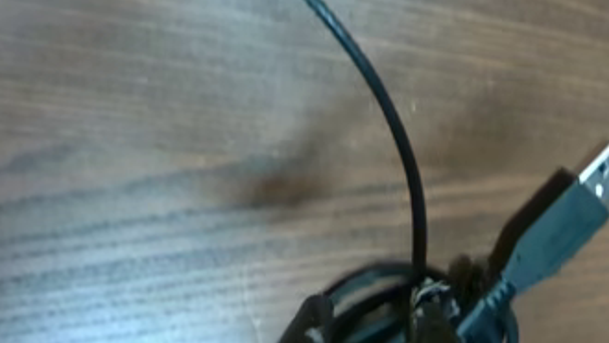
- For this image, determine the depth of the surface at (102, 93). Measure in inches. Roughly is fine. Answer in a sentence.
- The camera sees the surface at (102, 93) at a depth of 10 in.
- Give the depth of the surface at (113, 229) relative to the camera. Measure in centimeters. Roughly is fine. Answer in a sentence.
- The distance from the camera to the surface at (113, 229) is 27 cm.
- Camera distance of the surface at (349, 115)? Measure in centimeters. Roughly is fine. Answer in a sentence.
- The surface at (349, 115) lies at roughly 28 cm from the camera.
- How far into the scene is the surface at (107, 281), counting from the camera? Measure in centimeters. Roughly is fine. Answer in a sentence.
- From the lens, the surface at (107, 281) is about 27 cm away.
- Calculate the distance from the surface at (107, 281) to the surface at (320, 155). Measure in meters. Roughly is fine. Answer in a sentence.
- Taking depth into account, the surface at (107, 281) and the surface at (320, 155) are 0.11 m apart.
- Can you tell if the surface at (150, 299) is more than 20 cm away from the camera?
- Yes
